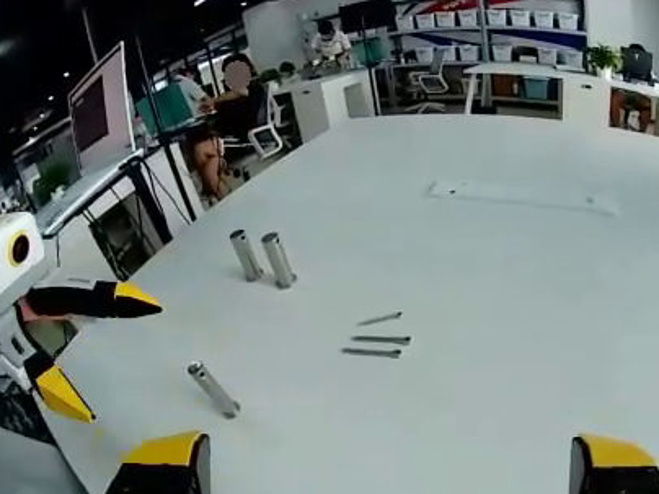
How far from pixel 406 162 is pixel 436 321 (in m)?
0.442

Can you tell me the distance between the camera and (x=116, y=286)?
0.272 meters

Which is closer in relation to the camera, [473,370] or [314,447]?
[314,447]

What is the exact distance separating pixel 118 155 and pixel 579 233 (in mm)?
832

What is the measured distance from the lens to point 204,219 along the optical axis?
2.186 ft

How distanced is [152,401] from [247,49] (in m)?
6.564

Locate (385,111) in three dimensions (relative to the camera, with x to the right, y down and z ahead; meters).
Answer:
(0.734, -1.904, 4.532)

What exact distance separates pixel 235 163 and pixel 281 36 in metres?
4.095

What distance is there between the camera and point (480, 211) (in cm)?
44.7

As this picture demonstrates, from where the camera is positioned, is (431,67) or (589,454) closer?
(589,454)

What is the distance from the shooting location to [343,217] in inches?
20.24

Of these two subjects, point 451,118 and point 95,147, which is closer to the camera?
point 95,147

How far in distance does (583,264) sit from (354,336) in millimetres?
264

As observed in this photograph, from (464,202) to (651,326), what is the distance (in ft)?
1.025

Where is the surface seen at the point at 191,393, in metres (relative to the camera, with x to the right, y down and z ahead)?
(-0.137, 0.136, 0.294)

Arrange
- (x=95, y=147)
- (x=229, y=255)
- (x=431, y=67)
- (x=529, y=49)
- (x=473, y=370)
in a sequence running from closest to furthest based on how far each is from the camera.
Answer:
(x=473, y=370)
(x=229, y=255)
(x=95, y=147)
(x=529, y=49)
(x=431, y=67)

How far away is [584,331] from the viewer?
23.7cm

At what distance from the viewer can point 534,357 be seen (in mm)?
235

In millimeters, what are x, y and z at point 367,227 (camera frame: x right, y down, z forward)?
(52, -27, 472)

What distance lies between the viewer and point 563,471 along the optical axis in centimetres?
15.0

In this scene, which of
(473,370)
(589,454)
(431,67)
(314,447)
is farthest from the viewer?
(431,67)

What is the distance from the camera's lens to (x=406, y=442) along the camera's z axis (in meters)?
0.209

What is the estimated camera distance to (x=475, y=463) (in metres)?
0.180
